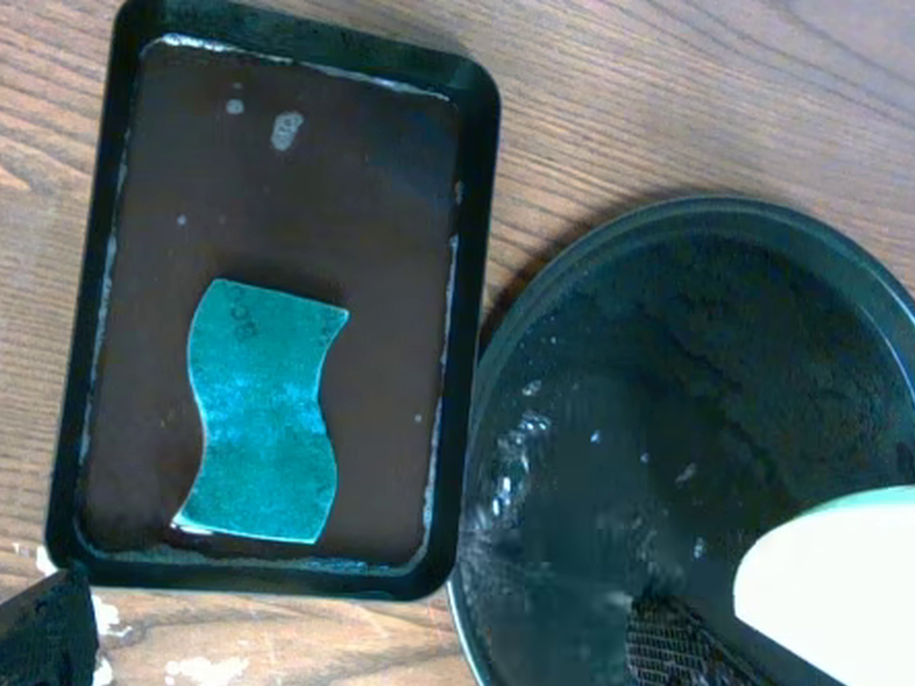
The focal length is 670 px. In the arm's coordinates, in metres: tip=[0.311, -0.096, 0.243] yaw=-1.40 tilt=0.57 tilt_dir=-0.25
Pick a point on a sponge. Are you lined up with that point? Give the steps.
Sponge: pixel (261, 414)
Spot straight below the gripper: (237, 470)
Offset right in the image ≈ 0.010 m
Offset up in the image ≈ 0.028 m
Image right, in the arm's axes = (cos(yaw), sin(yaw)) = (cos(-1.40), sin(-1.40)) = (0.170, -0.985)
Image up, in the arm's axes = (-sin(yaw), cos(yaw)) = (0.985, 0.170)
Move = offset right × image right + offset up × image up = 0.010 × (0.170, -0.985) + 0.028 × (0.985, 0.170) = (0.029, -0.005) m
New position = tip + move = (0.311, -0.096) + (0.029, -0.005) = (0.340, -0.101) m
Distance to move = √(0.029² + (-0.005)²) = 0.029 m
Lined up (within 0.02 m)? 0.029 ≥ 0.02, so no
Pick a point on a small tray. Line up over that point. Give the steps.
Small tray: pixel (319, 186)
Spot straight below the gripper: (237, 470)
Offset right in the image ≈ 0.038 m
Offset up in the image ≈ 0.146 m
Image right, in the arm's axes = (cos(yaw), sin(yaw)) = (cos(-1.40), sin(-1.40)) = (0.170, -0.985)
Image up, in the arm's axes = (-sin(yaw), cos(yaw)) = (0.985, 0.170)
Move = offset right × image right + offset up × image up = 0.038 × (0.170, -0.985) + 0.146 × (0.985, 0.170) = (0.150, -0.013) m
New position = tip + move = (0.311, -0.096) + (0.150, -0.013) = (0.461, -0.109) m
Distance to move = √(0.150² + (-0.013)²) = 0.151 m
Already lined up (within 0.02 m)? 0.151 ≥ 0.02, so no
